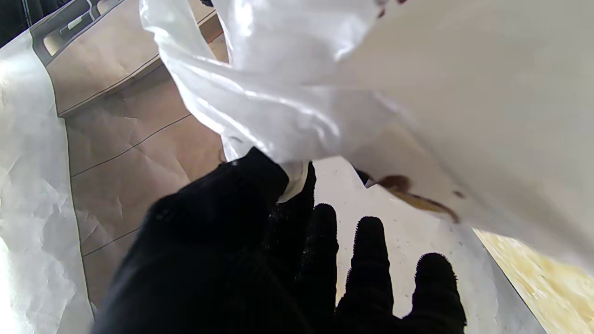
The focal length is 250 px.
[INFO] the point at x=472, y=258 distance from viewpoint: 0.52 meters.
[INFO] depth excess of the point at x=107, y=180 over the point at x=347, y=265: 0.14 meters.
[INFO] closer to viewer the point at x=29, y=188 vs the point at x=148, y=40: The point at x=29, y=188.
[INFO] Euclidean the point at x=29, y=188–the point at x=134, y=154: 0.31 meters.
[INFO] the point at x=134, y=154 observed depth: 0.69 meters.
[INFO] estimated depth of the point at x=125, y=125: 0.74 meters.
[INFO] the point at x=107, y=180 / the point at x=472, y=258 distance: 0.89 meters.
